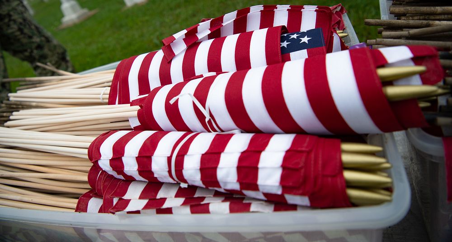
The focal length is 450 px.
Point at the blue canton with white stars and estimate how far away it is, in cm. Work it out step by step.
Location: (301, 40)
Edges: (280, 44), (322, 36)
Span in pixels = √((322 - 280)² + (44 - 36)²) = 43 px
True span ≈ 5.5 cm
Distance from the camera = focal length × true span / span in pixels = 450 × 5.5 / 43 = 57.6 cm
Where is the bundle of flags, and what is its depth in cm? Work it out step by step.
Location: (233, 115)
Edges: (33, 146), (441, 77)
Span in pixels = √((441 - 33)² + (146 - 77)²) = 414 px
True span ≈ 45.8 cm
Distance from the camera = focal length × true span / span in pixels = 450 × 45.8 / 414 = 49.8 cm
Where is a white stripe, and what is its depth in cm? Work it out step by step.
Location: (347, 93)
Edges: (332, 53), (364, 132)
Span in pixels = √((364 - 332)² + (132 - 53)²) = 85 px
True span ≈ 8.1 cm
Distance from the camera = focal length × true span / span in pixels = 450 × 8.1 / 85 = 42.9 cm
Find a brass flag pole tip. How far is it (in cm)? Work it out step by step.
Location: (408, 91)
Edges: (383, 92), (439, 88)
Span in pixels = √((439 - 383)² + (92 - 88)²) = 56 px
True span ≈ 5.0 cm
Distance from the camera = focal length × true span / span in pixels = 450 × 5.0 / 56 = 40.2 cm
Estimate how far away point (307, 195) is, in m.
0.423
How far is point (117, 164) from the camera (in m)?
0.544
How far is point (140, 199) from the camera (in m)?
0.528
